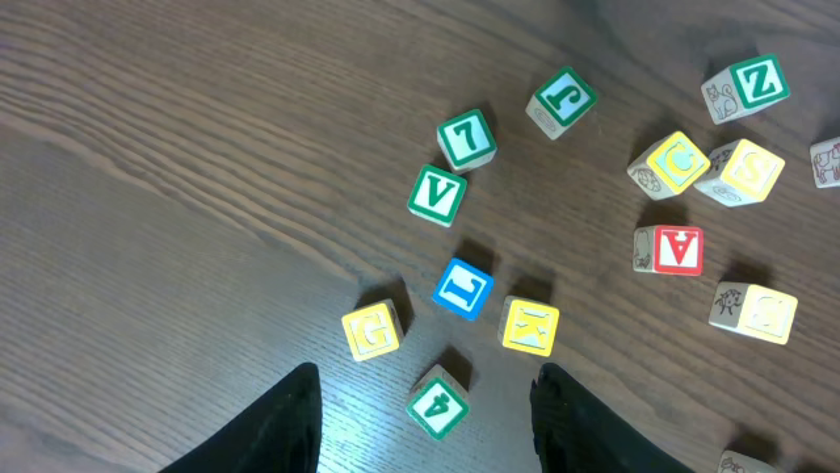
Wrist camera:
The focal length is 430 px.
**Question:** the green cube located at (x=439, y=191), width
Roughly is fine.
**Answer:** 3 cm

**Question:** Please tell me the depth of the blue cube located at (x=465, y=287) as seen from the camera. Roughly is fine.
**Answer:** 26 cm

**Question:** Measure the width of the blue cube located at (x=465, y=287) from the image. Roughly is fine.
**Answer:** 3 cm

